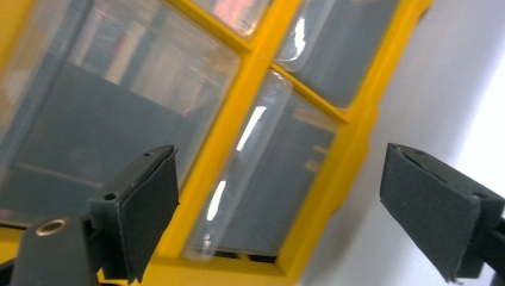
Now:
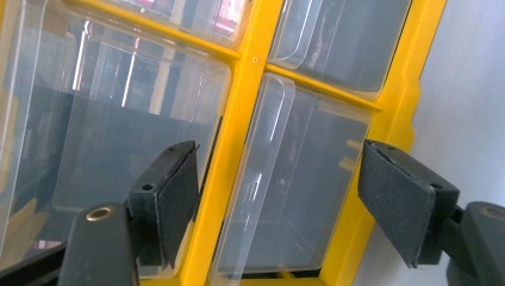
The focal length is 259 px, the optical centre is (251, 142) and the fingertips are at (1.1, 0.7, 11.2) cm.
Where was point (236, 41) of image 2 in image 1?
[251, 35]
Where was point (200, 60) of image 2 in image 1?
[215, 46]
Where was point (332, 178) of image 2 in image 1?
[298, 176]
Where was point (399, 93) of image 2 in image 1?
[364, 111]
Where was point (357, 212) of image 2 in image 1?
[316, 210]
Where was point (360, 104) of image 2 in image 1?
[334, 115]
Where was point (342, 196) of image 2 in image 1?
[304, 194]
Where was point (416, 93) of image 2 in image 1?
[376, 113]
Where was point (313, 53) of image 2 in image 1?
[310, 61]
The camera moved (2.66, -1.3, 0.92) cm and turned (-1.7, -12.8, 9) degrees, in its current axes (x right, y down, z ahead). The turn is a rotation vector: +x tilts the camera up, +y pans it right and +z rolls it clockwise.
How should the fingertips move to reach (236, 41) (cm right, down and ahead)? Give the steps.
Match in image 1: (251, 35)
Lens distortion: small
Without the rotation = (251, 35) rotated by (1.7, 12.8, -9) degrees = (292, 21)
Shift in x = 292 - 236 = 56 px
Pixels from centre = 292 - 251 = 41 px
Depth = (focal length * move right - pixels from centre * move ahead) / shift = (259 * 2.66 - 41 * 0.92) / 56 = (688.94 - 37.72) / 56 = 651.22 / 56 = 11.6 cm
Right of the camera = (x - centre x) * depth / focal length = (236 - 251) * 11.6 / 259 = -0.7 cm
Down from the camera = (y - centre y) * depth / focal length = (41 - 142) * 11.6 / 259 = -4.5 cm
Offset = (right, down, depth) - fingertips = (-0.7, -4.5, 11.6) - (1.1, 0.7, 11.2) = (-1.8, -5.2, 0.4) cm
Between the fingers? no
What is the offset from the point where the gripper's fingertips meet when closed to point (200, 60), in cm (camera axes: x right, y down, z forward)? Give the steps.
Match in image 1: (215, 46)
Lens distortion: small
Without the rotation = (215, 46) rotated by (1.7, 12.8, -9) degrees = (258, 41)
Shift in x = 258 - 200 = 58 px
Pixels from centre = 258 - 251 = 7 px
Depth = (focal length * move right - pixels from centre * move ahead) / shift = (259 * 2.66 - 7 * 0.92) / 58 = (688.94 - 6.44) / 58 = 682.5 / 58 = 11.8 cm
Right of the camera = (x - centre x) * depth / focal length = (200 - 251) * 11.8 / 259 = -2.3 cm
Down from the camera = (y - centre y) * depth / focal length = (60 - 142) * 11.8 / 259 = -3.7 cm
Offset = (right, down, depth) - fingertips = (-2.3, -3.7, 11.8) - (1.1, 0.7, 11.2) = (-3.4, -4.4, 0.6) cm
Between the fingers? no
